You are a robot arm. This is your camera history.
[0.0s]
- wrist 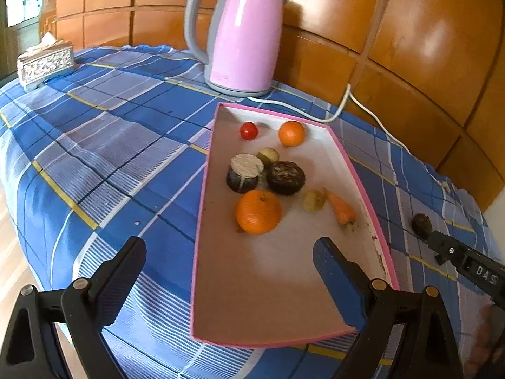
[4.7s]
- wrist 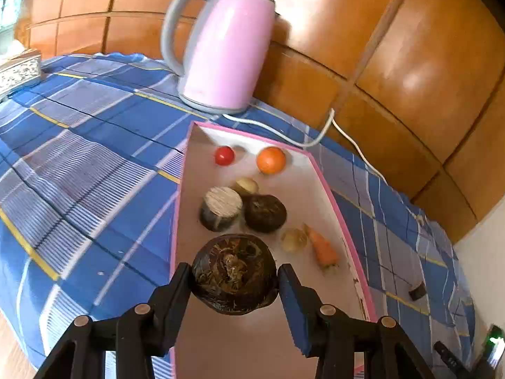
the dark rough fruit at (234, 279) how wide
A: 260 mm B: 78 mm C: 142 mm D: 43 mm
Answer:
D
